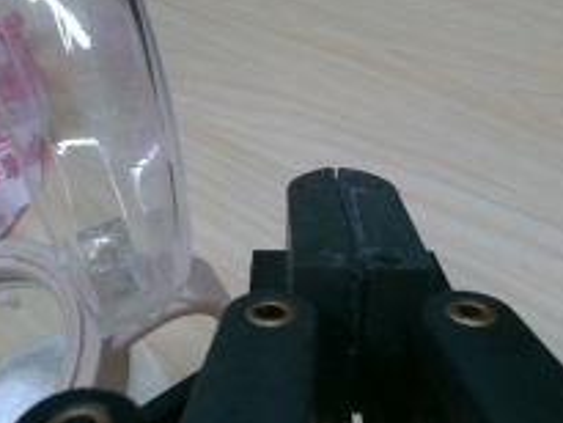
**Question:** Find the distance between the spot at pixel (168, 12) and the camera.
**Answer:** Close to 405 millimeters.

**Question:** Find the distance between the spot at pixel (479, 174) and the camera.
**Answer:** Close to 264 millimeters.

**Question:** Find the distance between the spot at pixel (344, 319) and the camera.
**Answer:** Close to 81 millimeters.

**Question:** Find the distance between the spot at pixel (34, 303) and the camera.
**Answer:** Close to 176 millimeters.

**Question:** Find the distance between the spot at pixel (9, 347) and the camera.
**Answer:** Close to 181 millimeters.

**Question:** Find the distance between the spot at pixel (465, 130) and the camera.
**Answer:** Close to 282 millimeters.

